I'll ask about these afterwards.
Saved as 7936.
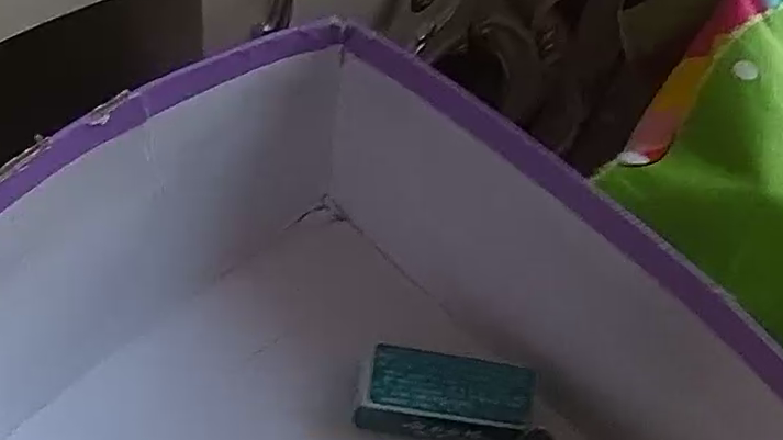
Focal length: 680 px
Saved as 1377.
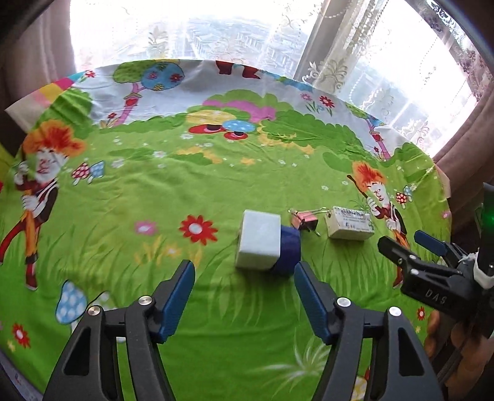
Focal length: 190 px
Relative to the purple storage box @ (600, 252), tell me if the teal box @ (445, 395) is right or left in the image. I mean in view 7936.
left

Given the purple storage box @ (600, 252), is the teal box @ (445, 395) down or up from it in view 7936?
down

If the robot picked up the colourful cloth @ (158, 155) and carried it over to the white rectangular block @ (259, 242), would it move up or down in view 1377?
down

